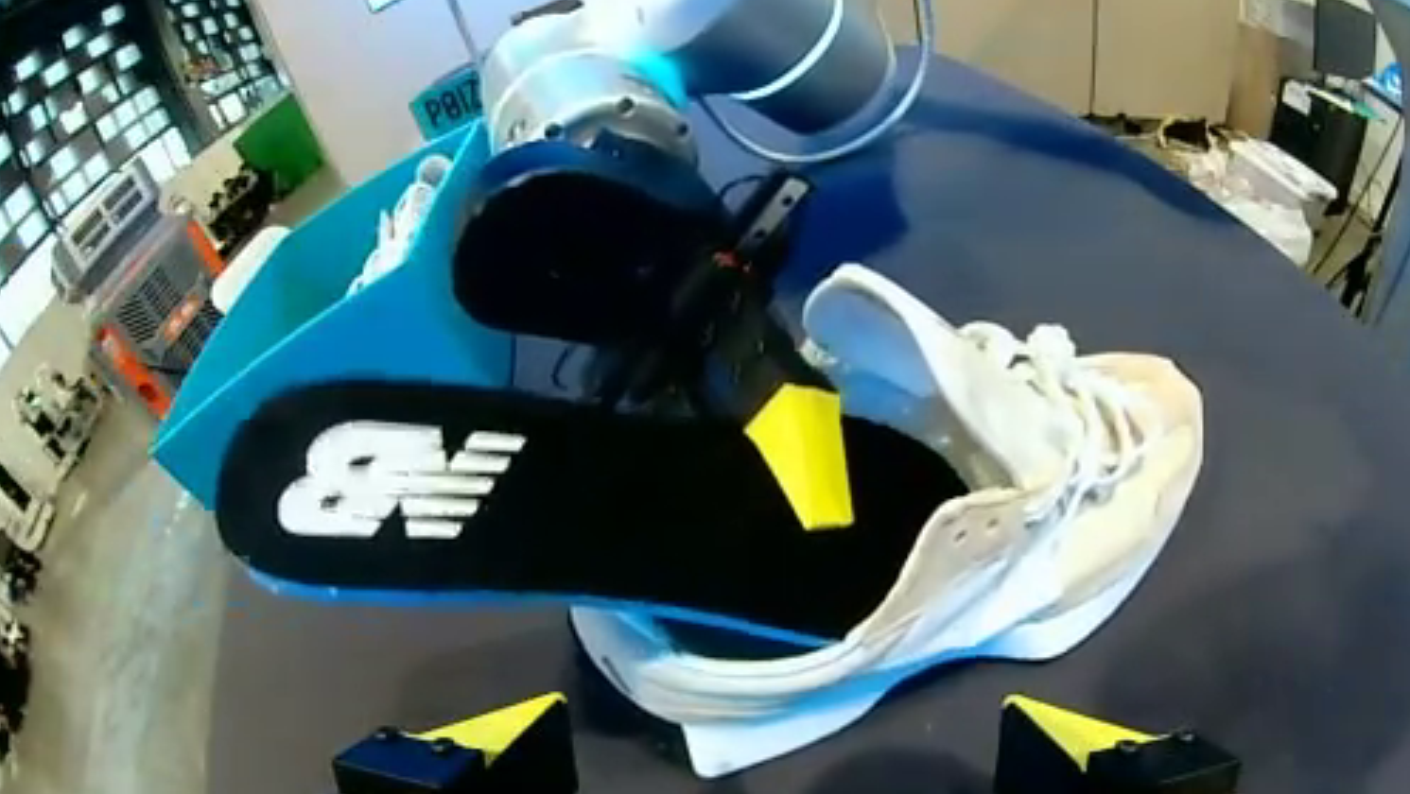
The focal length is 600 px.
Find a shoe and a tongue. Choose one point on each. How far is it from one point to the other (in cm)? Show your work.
Shoe: pixel (1073, 449), depth ≈ 18.7 cm
Tongue: pixel (861, 316), depth ≈ 17.6 cm
Gap in the image plane ≈ 8.4 cm
Depth gap = 18.7 − 17.6 = 1.1 cm
Total distance = √(gap in the image plane² + depth gap²) = √(8.4² + 1.1²) = 8.5 cm
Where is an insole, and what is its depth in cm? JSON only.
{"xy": [608, 506], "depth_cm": 12.8}
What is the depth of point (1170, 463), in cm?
21.2
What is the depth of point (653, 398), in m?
0.218
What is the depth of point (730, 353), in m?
0.188
